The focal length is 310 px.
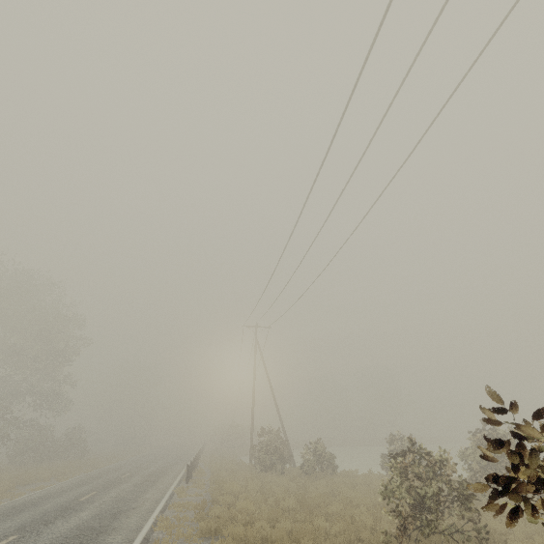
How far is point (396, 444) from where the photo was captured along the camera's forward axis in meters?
18.1

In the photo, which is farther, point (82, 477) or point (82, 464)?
point (82, 464)

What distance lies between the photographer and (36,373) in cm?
2871

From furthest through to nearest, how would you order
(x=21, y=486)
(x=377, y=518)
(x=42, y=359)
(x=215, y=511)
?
1. (x=42, y=359)
2. (x=21, y=486)
3. (x=215, y=511)
4. (x=377, y=518)

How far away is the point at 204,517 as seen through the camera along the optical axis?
37.7 ft

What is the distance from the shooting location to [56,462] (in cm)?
2996

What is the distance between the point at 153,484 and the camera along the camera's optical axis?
17.8 meters

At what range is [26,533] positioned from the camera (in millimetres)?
9397

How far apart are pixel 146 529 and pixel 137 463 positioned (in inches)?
896

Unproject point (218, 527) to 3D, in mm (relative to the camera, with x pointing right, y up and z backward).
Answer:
(-1697, -7951, -9967)

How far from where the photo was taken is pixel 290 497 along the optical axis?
1378cm

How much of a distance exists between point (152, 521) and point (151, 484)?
8.07 m

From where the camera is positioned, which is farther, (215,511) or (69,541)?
(215,511)

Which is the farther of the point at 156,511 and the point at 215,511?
the point at 156,511

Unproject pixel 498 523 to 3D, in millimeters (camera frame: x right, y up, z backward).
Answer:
(6525, -7267, -9544)

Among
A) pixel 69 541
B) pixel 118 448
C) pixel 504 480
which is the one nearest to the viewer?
pixel 504 480

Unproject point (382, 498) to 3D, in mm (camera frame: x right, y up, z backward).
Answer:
(2845, -5886, -8451)

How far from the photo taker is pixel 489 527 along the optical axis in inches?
367

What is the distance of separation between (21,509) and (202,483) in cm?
896
